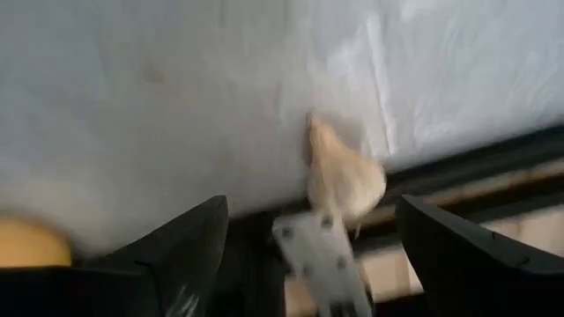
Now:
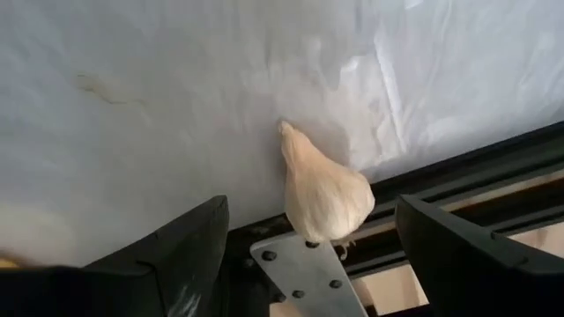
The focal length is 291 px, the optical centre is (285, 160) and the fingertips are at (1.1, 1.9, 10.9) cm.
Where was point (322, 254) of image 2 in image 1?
[334, 234]
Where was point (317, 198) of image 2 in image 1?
[340, 180]
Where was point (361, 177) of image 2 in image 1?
[377, 166]
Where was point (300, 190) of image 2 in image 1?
[325, 173]
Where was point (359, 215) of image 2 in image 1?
[375, 196]
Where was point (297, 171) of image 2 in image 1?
[323, 157]
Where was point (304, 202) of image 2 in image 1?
[328, 182]
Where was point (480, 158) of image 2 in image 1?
[473, 156]
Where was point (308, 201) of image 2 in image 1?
[332, 182]
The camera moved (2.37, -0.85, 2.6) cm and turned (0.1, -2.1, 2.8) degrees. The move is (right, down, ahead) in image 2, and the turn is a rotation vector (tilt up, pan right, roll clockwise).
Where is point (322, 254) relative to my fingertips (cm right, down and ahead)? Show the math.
In image 1: (334, 234)
Lens distortion: small
Without the rotation = (334, 234) rotated by (-0.1, 2.1, -2.8) degrees = (349, 232)
Shift in x = 349 − 322 = 27 px
Pixels from centre = 349 − 285 = 64 px
Depth = (focal length × move right − pixels from centre × move ahead) ÷ shift = (291 × 2.37 − 64 × 2.6) ÷ 27 = (689.67 − 166.4) ÷ 27 = 523.27 ÷ 27 = 19.4 cm
Right of the camera = (x − centre x) × depth ÷ focal length = (322 − 285) × 19.4 ÷ 291 = 2.5 cm
Down from the camera = (y − centre y) × depth ÷ focal length = (254 − 160) × 19.4 ÷ 291 = 6.3 cm
Offset = (right, down, depth) − fingertips = (2.5, 6.3, 19.4) − (1.1, 1.9, 10.9) = (1.4, 4.4, 8.5) cm
Would closing now pinch that exact spot? no
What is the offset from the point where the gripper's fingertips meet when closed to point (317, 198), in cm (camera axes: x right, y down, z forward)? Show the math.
In image 1: (340, 180)
Lens distortion: small
Without the rotation = (340, 180) rotated by (-0.1, 2.1, -2.8) degrees = (352, 178)
Shift in x = 352 − 317 = 35 px
Pixels from centre = 352 − 285 = 67 px
Depth = (focal length × move right − pixels from centre × move ahead) ÷ shift = (291 × 2.37 − 67 × 2.6) ÷ 35 = (689.67 − 174.2) ÷ 35 = 515.47 ÷ 35 = 14.7 cm
Right of the camera = (x − centre x) × depth ÷ focal length = (317 − 285) × 14.7 ÷ 291 = 1.6 cm
Down from the camera = (y − centre y) × depth ÷ focal length = (198 − 160) × 14.7 ÷ 291 = 1.9 cm
Offset = (right, down, depth) − fingertips = (1.6, 1.9, 14.7) − (1.1, 1.9, 10.9) = (0.5, 0.0, 3.8) cm
Would closing now pinch that exact spot? no
